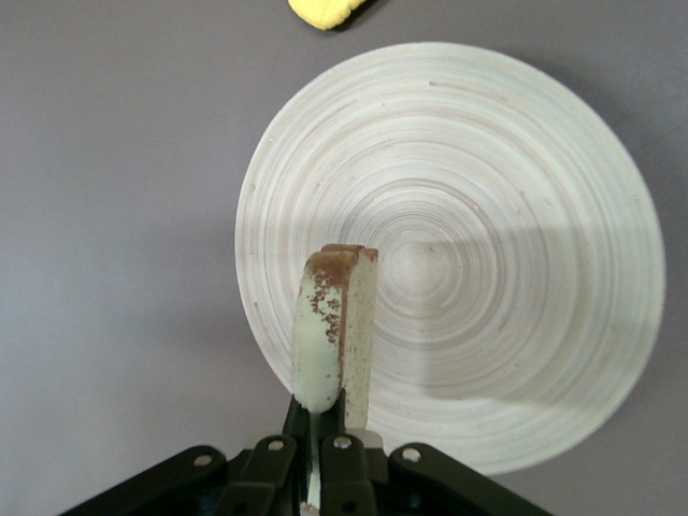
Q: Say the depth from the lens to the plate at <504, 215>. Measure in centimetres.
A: approx. 26.8 centimetres
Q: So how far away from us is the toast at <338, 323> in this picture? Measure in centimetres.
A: approx. 13.9 centimetres
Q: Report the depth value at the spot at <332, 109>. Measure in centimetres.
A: approx. 29.1 centimetres
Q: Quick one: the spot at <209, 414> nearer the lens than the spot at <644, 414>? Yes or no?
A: no
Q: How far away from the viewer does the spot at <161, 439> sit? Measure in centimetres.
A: approx. 55.4 centimetres
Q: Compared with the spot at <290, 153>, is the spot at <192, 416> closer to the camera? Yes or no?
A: no
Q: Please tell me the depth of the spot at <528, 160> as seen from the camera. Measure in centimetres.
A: approx. 24.9 centimetres
